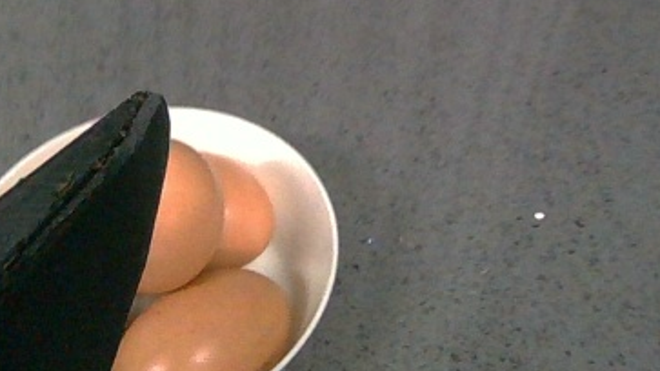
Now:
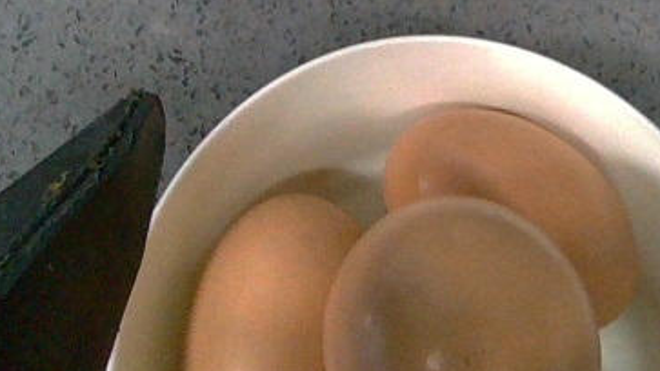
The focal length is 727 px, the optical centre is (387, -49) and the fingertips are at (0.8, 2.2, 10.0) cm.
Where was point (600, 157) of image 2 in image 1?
[249, 161]
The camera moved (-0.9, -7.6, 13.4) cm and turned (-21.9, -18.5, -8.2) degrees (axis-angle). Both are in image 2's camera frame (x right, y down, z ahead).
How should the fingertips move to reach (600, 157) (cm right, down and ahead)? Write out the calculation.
Match in image 1: (249, 161)
Lens distortion: small
Without the rotation = (249, 161) rotated by (21.9, 18.5, 8.2) degrees = (481, -129)
Shift in y = -129 - 157 = -286 px
Pixels from centre = -129 - (-49) = -80 px
Depth = (focal length * move down - pixels from centre * move ahead) / shift = (727 * (-7.6) - (-80) * 13.4) / (-286) = (-5525.2 - (-1072)) / (-286) = -4453.2 / (-286) = 15.6 cm
Right of the camera = (x - centre x) * depth / focal length = (600 - 387) * 15.6 / 727 = 4.6 cm
Down from the camera = (y - centre y) * depth / focal length = (157 - (-49)) * 15.6 / 727 = 4.4 cm
Offset = (right, down, depth) - fingertips = (4.6, 4.4, 15.6) - (0.8, 2.2, 10.0) = (3.8, 2.2, 5.6) cm
Between the fingers? no
